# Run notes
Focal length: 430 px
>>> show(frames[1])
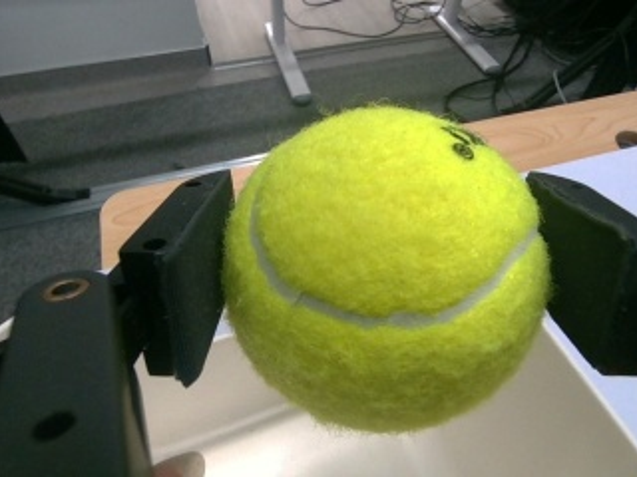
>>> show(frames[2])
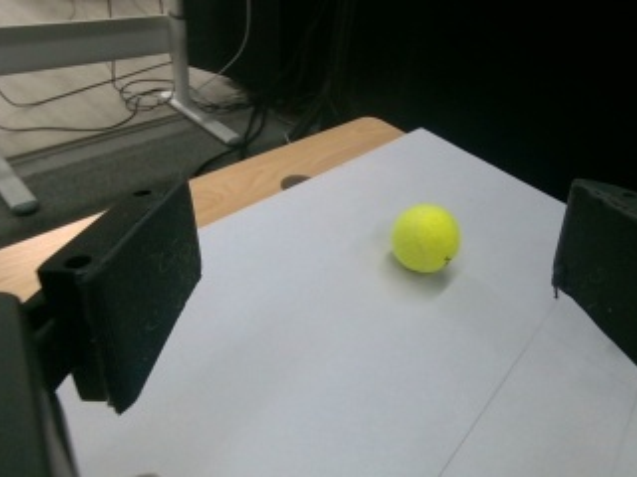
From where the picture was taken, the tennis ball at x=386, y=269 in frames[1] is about 0.059m away.
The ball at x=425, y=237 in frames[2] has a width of 0.065m.
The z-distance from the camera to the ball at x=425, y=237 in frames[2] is 0.393m.
